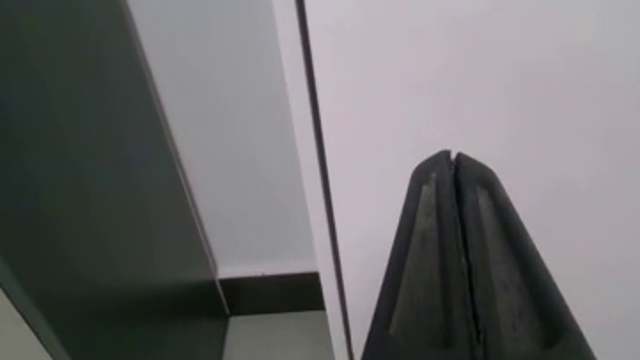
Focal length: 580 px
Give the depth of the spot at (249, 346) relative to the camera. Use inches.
roughly 29.3 inches

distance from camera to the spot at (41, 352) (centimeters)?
roughly 40.2 centimeters

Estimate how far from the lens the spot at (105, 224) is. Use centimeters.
roughly 47.7 centimeters

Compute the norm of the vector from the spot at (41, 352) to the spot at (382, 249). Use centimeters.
roughly 23.7 centimeters

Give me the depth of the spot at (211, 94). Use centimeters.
roughly 58.7 centimeters

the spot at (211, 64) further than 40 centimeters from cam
yep

